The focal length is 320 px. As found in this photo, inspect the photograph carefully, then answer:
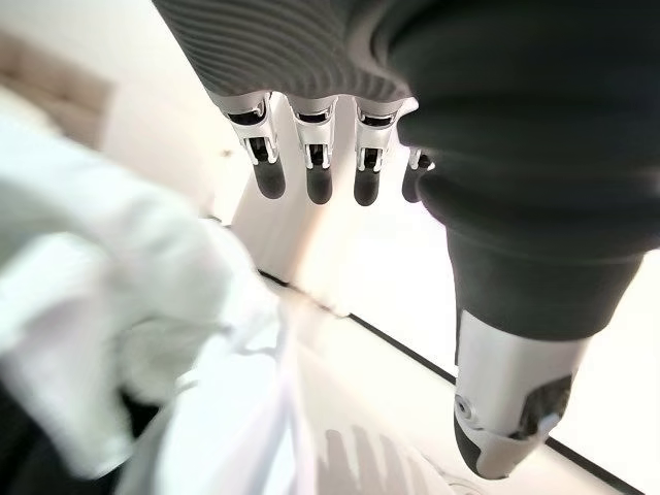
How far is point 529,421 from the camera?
0.252 ft

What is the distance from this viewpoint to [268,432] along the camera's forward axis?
0.15 metres

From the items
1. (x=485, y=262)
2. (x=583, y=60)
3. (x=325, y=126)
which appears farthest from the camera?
(x=325, y=126)

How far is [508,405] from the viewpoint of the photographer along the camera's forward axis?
74mm

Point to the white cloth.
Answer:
(123, 329)

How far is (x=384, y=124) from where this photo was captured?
0.388 ft

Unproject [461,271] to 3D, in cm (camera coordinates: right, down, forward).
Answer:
(2.5, 0.1, 6.7)

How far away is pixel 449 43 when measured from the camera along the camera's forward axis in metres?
0.04

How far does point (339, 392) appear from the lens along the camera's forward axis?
0.923ft

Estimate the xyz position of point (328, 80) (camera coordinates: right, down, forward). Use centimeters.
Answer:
(-0.3, -4.8, 8.2)

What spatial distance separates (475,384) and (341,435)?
0.18 metres

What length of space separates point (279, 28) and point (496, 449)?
0.12 metres

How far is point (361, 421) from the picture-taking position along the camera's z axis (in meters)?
0.26

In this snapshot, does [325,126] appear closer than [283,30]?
No

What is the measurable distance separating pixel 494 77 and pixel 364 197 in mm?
119

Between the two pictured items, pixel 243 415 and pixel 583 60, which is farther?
pixel 243 415

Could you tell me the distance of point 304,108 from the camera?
105 mm

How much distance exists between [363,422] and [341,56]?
25.4 cm
